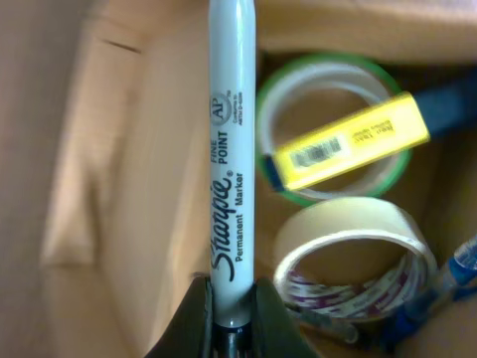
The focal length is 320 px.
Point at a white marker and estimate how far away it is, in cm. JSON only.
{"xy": [233, 19], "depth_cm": 7.4}
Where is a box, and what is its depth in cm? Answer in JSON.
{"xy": [397, 34], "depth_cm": 14.7}
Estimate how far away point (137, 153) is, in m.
0.217
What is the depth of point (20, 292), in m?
0.300
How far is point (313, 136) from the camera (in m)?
0.175
